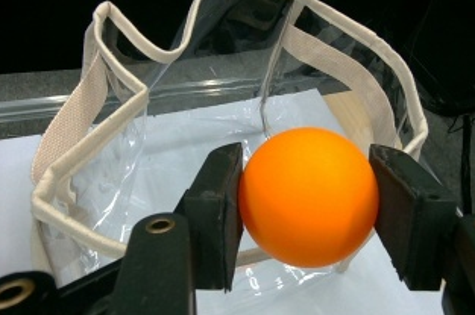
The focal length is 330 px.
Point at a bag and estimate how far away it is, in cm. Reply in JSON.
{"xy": [270, 67], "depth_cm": 34.2}
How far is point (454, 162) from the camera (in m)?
1.37
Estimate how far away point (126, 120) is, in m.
0.18
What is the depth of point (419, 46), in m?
1.50
